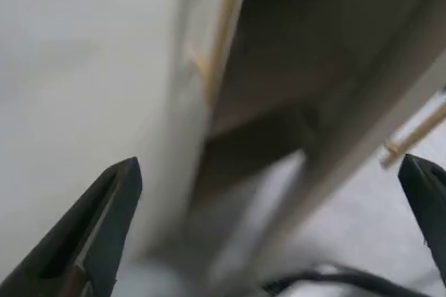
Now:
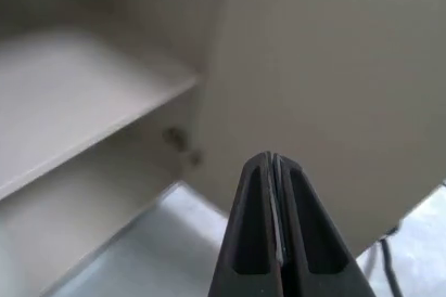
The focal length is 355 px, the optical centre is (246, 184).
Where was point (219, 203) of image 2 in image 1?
[331, 177]
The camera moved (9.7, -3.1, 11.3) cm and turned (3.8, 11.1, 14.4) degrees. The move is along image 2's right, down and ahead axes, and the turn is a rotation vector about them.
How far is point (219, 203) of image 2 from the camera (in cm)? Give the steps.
Same point in image 1: (331, 177)
Lens distortion: small
With the camera's turn undone = (331, 177) rotated by (-3.8, -11.1, -14.4) degrees = (260, 188)
Disparity in x = 260 - 219 = 41 px
Pixels from centre = 260 - 246 = 14 px
Depth = (focal length * move right - pixels from centre * move ahead) / disparity = (355 * 9.7 - 14 * 11.3) / 41 = (3443.5 - 158.2) / 41 = 3285.3 / 41 = 80.1 cm
